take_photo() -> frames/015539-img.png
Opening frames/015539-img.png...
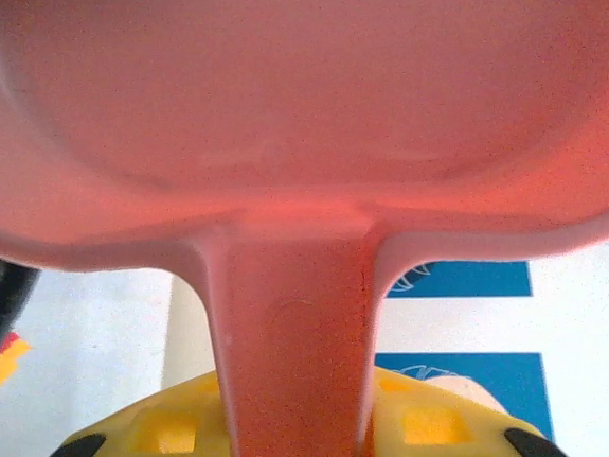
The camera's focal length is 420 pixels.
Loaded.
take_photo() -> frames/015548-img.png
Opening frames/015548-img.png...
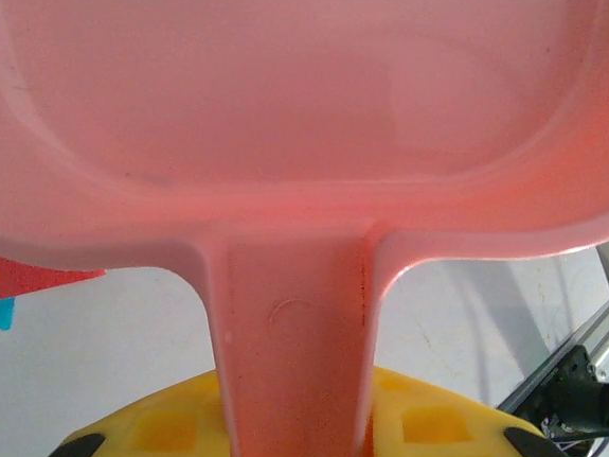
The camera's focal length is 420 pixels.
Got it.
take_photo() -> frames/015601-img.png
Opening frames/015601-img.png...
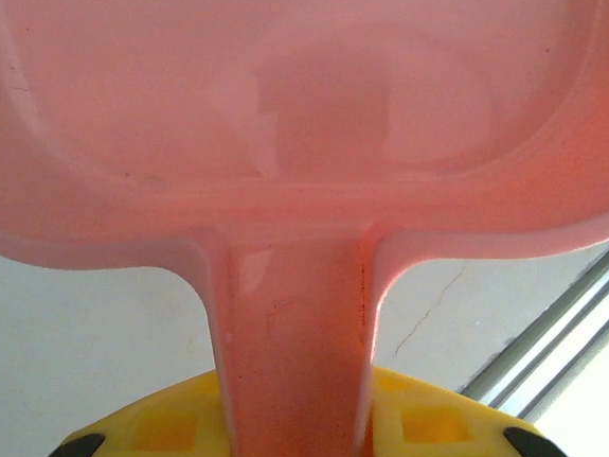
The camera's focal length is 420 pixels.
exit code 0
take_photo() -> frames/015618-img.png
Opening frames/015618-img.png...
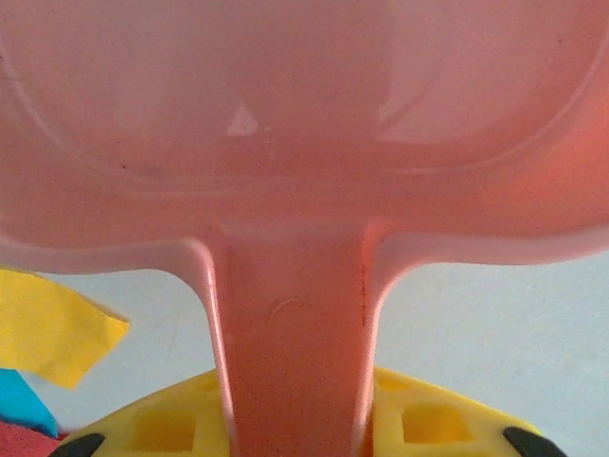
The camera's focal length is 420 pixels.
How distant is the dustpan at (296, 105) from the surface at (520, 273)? 9.5 cm
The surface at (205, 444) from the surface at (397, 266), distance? 4.0 cm
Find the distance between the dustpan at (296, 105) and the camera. 9.0 cm
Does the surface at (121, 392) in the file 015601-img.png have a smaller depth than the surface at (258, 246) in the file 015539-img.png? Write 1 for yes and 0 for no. 0
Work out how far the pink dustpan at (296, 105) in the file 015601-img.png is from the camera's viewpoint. 8.8 cm
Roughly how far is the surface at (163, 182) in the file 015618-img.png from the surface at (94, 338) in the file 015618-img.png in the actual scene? 9.1 cm
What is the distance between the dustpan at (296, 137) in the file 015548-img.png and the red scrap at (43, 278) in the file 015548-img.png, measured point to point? 26.5 cm
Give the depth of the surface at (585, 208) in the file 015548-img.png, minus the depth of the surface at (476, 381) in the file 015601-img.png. -26.1 cm
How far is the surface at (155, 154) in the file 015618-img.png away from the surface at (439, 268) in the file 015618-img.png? 9.3 cm
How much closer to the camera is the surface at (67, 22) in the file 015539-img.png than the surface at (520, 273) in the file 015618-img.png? 5.0 cm
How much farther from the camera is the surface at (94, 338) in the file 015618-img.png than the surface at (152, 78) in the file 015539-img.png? 5.7 cm
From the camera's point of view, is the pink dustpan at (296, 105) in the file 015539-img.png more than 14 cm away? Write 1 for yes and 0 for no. 0
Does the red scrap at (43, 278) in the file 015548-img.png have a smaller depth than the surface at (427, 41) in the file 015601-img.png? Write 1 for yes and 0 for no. 0
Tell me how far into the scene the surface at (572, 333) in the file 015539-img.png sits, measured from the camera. 82.3 cm
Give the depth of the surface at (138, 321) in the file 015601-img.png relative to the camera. 24.0 cm
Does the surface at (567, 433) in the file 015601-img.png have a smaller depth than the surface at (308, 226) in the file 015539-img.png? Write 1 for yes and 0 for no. 0
